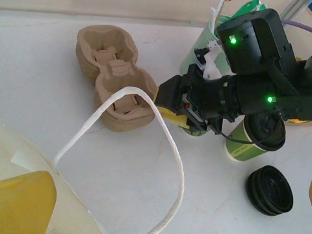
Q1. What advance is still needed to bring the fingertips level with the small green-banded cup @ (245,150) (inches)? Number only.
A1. 13.1

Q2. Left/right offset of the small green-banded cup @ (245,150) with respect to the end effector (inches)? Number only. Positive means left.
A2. -5.1

